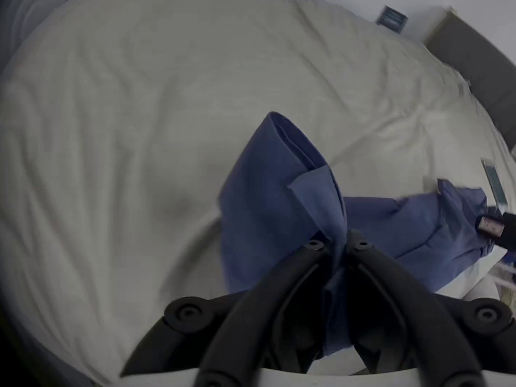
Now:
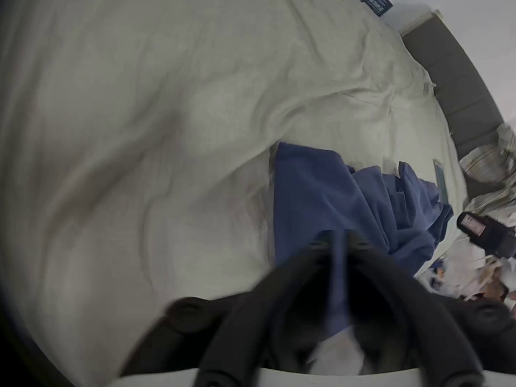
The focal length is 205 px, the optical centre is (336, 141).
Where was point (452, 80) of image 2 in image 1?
[485, 72]
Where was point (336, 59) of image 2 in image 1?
[360, 101]
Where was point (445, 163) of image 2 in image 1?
[496, 159]
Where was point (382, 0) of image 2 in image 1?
[395, 15]
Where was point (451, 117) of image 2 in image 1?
[493, 111]
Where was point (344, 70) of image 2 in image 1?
[369, 108]
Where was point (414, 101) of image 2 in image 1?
[450, 108]
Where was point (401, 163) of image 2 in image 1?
[439, 180]
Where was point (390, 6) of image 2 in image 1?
[405, 18]
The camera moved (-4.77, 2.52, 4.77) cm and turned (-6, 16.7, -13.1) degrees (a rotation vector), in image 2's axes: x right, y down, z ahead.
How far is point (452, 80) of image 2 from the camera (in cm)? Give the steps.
In image 1: (485, 72)
Lens distortion: too large to triangulate
Depth by eye ~ 90.3 cm
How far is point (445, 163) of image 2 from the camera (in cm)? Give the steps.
In image 1: (496, 159)
Lens distortion: too large to triangulate
Depth by eye ~ 70.0 cm
